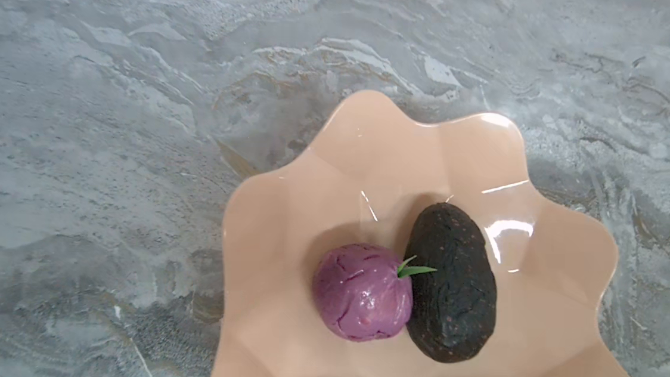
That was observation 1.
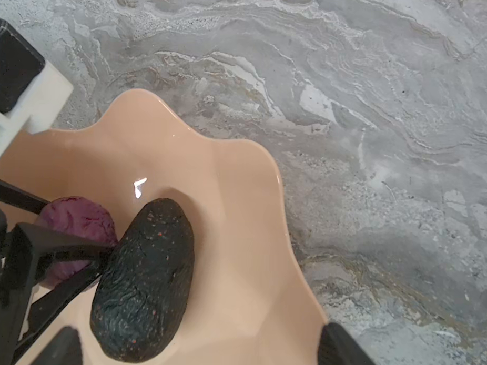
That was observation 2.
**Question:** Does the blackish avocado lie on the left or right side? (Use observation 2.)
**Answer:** left

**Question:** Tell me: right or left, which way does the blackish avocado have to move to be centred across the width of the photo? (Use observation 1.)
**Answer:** left

